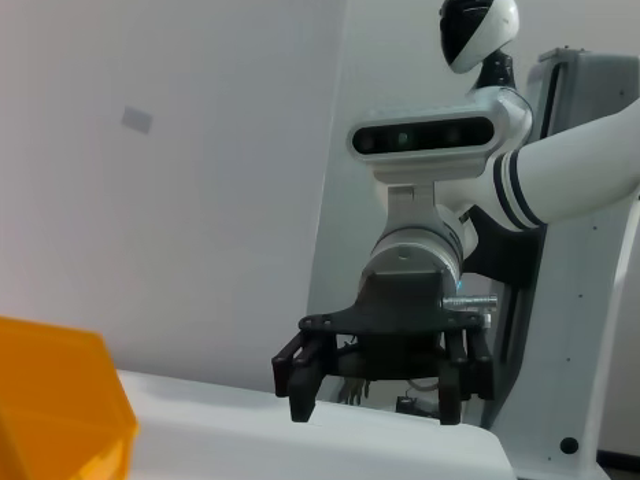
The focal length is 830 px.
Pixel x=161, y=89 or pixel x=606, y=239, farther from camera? Pixel x=606, y=239.
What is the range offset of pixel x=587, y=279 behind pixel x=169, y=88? Roughly 118.5 centimetres.
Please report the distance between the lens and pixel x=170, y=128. Roughly 86.7 centimetres.
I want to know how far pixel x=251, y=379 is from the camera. Roughly 91.0 centimetres.
